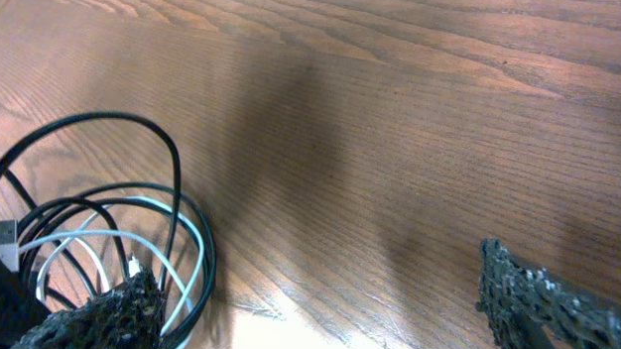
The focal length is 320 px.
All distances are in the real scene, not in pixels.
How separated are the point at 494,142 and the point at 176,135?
0.25 metres

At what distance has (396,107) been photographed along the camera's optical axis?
0.692 feet

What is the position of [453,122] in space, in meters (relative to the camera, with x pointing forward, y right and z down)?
(0.192, 0.086, -0.031)

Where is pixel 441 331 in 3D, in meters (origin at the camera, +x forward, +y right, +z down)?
(0.158, 0.065, 0.077)

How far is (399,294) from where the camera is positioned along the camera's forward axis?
17.1cm

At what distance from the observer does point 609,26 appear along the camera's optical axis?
0.576ft

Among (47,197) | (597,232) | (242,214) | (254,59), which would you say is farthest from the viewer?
(47,197)

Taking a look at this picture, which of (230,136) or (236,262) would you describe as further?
(230,136)

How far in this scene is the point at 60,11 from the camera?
52.2cm

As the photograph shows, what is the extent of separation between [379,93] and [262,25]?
0.15m

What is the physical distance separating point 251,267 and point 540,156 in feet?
0.59

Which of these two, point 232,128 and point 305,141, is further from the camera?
point 232,128

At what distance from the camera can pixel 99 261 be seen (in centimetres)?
27.2

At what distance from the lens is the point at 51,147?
375 mm

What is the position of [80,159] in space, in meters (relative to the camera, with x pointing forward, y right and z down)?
(0.341, -0.247, -0.017)

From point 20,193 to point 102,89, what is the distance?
5.90 inches

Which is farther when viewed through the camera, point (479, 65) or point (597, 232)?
point (479, 65)

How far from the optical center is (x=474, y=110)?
0.620 feet

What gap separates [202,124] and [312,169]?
0.396ft

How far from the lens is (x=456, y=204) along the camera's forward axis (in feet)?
0.57

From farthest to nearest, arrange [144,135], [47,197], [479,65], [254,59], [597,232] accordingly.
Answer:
1. [47,197]
2. [144,135]
3. [254,59]
4. [479,65]
5. [597,232]

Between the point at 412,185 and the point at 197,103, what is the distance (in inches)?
8.15

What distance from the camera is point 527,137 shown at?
0.566 feet
